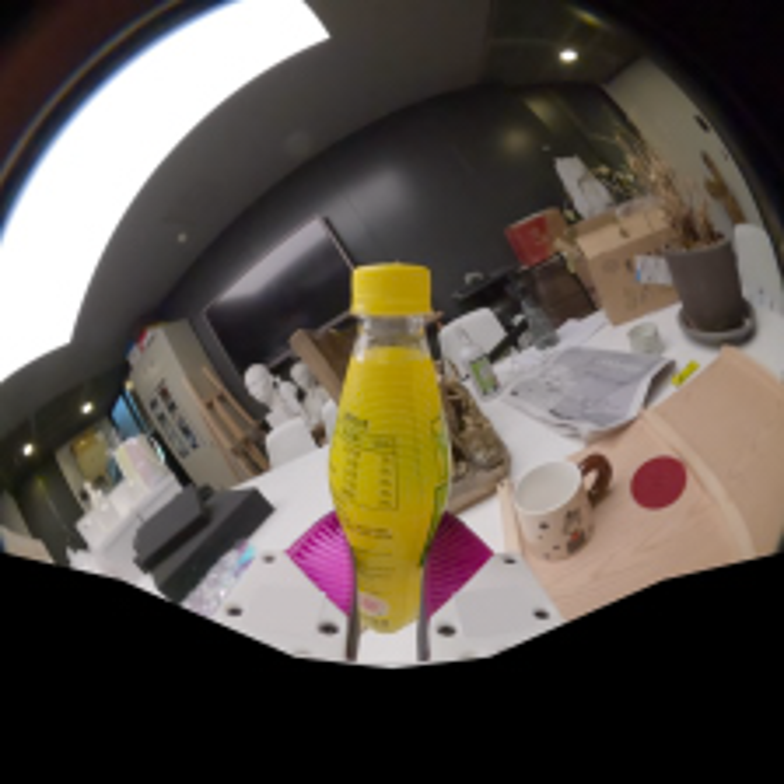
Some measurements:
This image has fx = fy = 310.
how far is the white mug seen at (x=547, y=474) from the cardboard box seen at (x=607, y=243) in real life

710 millimetres.

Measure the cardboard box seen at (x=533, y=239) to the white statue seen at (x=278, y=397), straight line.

2349 millimetres.

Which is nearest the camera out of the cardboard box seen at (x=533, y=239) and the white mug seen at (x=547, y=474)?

The white mug.

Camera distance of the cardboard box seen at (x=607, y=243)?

611 millimetres.

